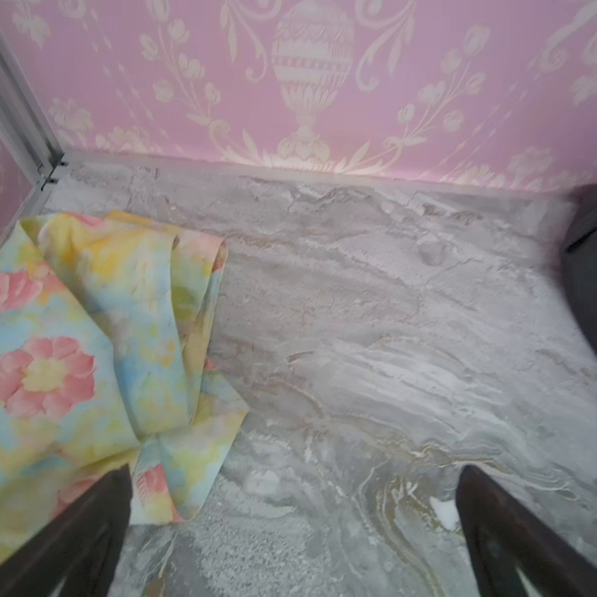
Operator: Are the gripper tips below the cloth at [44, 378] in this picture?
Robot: yes
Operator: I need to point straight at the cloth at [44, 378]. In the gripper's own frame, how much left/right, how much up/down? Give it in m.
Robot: left by 0.137 metres / down by 0.034 metres
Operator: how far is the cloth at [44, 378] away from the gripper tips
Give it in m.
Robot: 0.165 metres
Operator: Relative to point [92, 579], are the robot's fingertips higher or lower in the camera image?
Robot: higher
